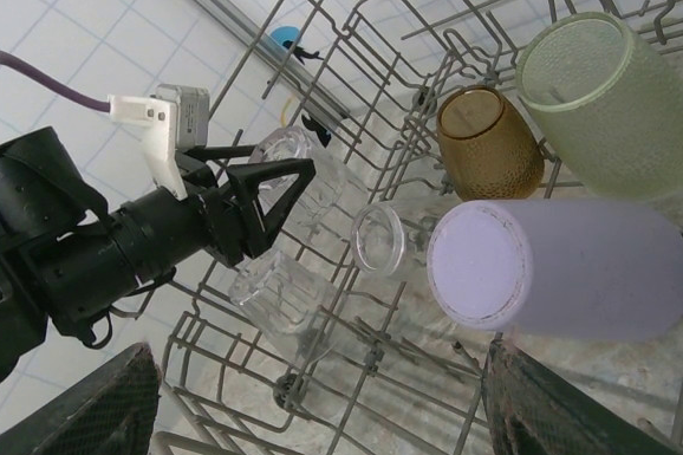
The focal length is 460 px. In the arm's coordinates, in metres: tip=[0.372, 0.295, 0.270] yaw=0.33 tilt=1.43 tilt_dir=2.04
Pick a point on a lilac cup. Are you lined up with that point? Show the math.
Lilac cup: at (553, 268)
Where the gripper would land, going straight down: below the image
Error right in the image ≈ 0.027 m
Error up in the image ≈ 0.088 m
Image right, in the arm's axes = (cos(yaw), sin(yaw)) = (cos(0.33), sin(0.33)) = (0.946, 0.324)
Image up, in the arm's axes = (-sin(yaw), cos(yaw)) = (-0.324, 0.946)
Move = error right × image right + error up × image up = 0.027 × (0.946, 0.324) + 0.088 × (-0.324, 0.946) = (-0.003, 0.092) m
New position = tip + move = (0.372, 0.295) + (-0.003, 0.092) = (0.369, 0.387) m
Distance to move = √((-0.003)² + 0.092²) = 0.092 m
Lined up (within 0.02 m)? 0.092 ≥ 0.02, so no
